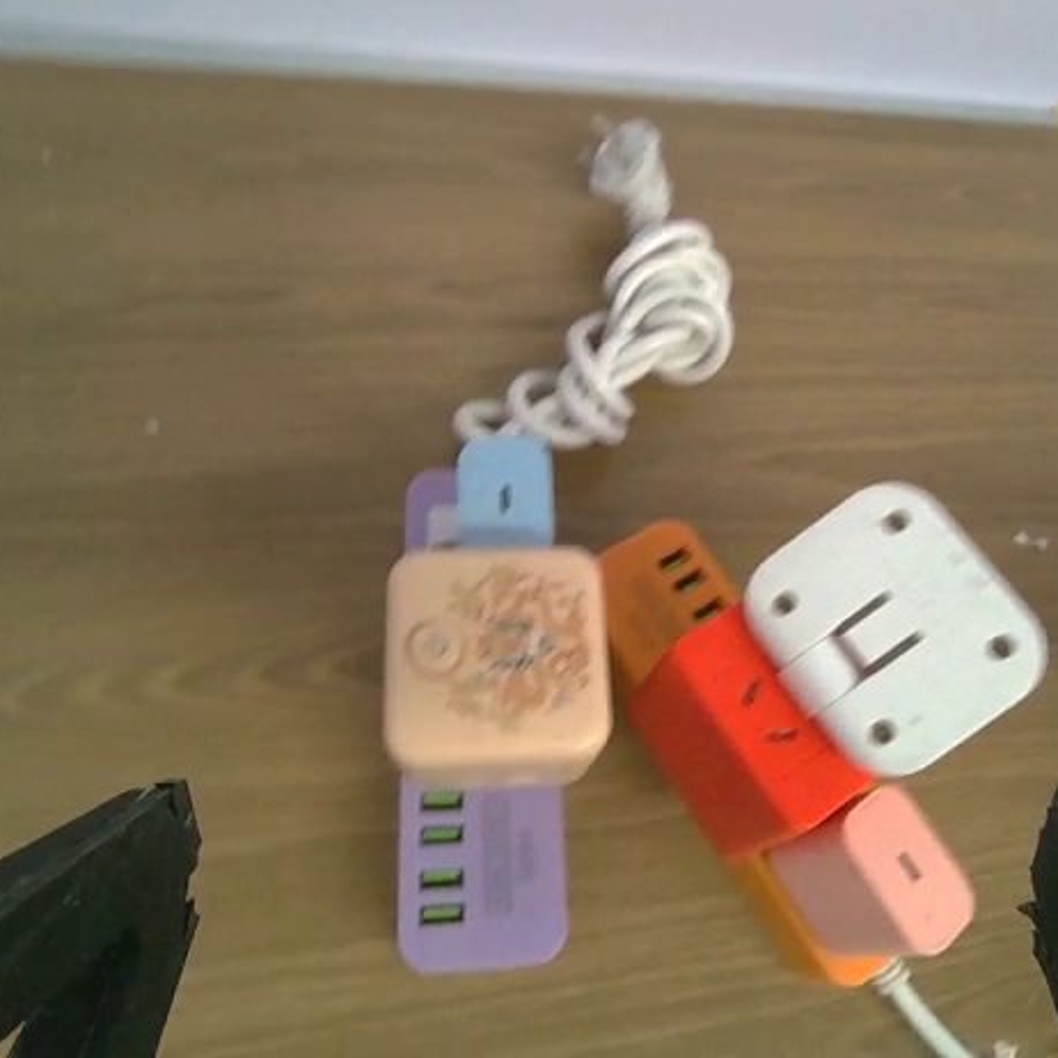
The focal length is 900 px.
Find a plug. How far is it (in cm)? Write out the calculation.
Pixel: (894, 628)
Endpoints: (810, 526), (975, 731)
Apparent span = sqrt((975 - 810)^2 + (731 - 526)^2) = 263 px
Real span: about 6.4 cm
Distance from the camera = focal length * real span / apparent span = 900 * 6.4 / 263 = 21.9 cm
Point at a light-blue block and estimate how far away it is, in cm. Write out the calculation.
Pixel: (507, 495)
Endpoints: (459, 491), (553, 491)
Apparent span = 553 - 459 = 94 px
Real span: about 2.8 cm
Distance from the camera = focal length * real span / apparent span = 900 * 2.8 / 94 = 26.8 cm
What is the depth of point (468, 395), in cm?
36.6
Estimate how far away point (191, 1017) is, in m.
0.258
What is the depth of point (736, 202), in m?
0.444
